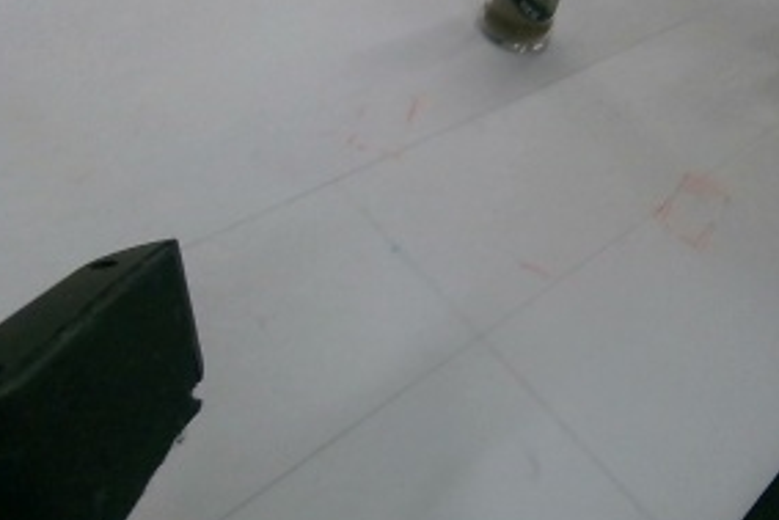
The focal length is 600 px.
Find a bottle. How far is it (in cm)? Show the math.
Position in the image: (521, 23)
Opposite edges: (480, 20), (551, 20)
Apparent span = 551 - 480 = 71 px
Physical span ~ 3.8 cm
Depth = focal length * physical span / apparent span = 600 * 3.8 / 71 = 32.1 cm
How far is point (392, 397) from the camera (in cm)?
20.4
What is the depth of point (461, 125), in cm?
28.4
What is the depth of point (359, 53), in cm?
29.8
